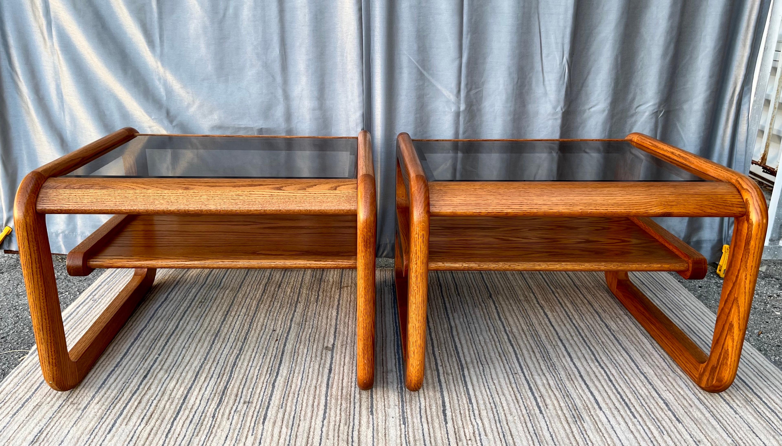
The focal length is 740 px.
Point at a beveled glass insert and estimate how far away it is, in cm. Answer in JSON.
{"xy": [544, 160], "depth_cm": 153.5}
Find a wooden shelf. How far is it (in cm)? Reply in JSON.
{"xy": [225, 242], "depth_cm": 152.1}
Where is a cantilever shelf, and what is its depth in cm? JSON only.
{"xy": [554, 245], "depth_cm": 152.4}
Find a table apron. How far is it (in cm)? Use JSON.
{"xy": [198, 196], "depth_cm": 132.4}
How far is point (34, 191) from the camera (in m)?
1.313
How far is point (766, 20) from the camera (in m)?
1.881
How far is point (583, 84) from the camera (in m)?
1.884
